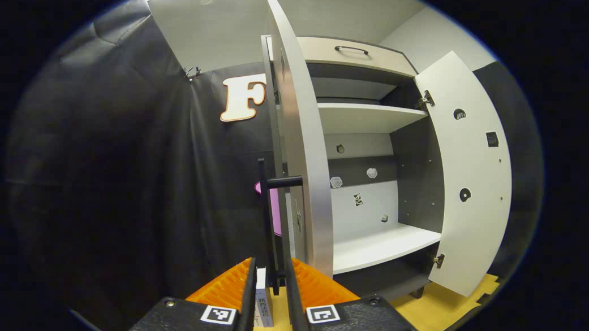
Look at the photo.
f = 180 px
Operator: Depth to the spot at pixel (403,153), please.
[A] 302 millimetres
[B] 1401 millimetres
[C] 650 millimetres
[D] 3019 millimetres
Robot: C
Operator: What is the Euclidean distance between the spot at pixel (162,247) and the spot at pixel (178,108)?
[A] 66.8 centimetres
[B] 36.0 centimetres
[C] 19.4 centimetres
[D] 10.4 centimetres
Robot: A
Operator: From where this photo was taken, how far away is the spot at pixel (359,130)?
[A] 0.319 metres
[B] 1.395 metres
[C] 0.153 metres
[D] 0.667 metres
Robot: D
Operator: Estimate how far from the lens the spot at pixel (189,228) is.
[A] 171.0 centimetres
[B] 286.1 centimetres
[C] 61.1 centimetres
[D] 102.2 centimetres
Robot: C
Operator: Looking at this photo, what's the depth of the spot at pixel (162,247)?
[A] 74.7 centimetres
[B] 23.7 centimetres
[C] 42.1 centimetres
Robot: C
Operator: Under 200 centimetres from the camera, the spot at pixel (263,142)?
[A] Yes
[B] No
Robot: A
